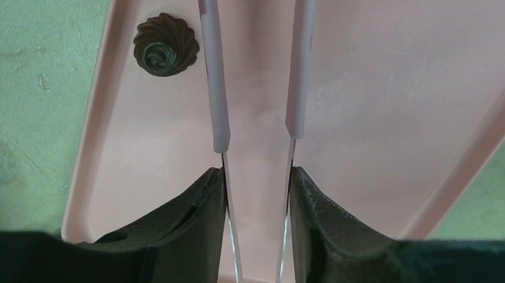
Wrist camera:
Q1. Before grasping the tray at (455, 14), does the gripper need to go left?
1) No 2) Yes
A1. 1

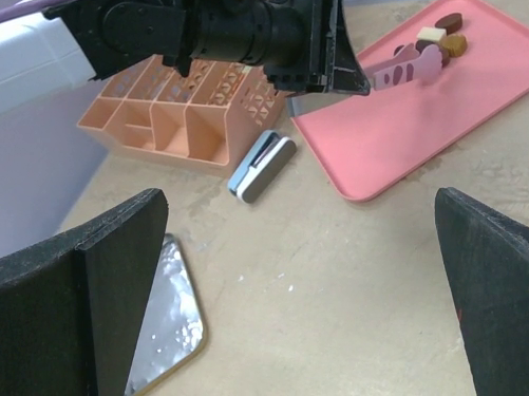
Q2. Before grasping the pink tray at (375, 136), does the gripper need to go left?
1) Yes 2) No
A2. 2

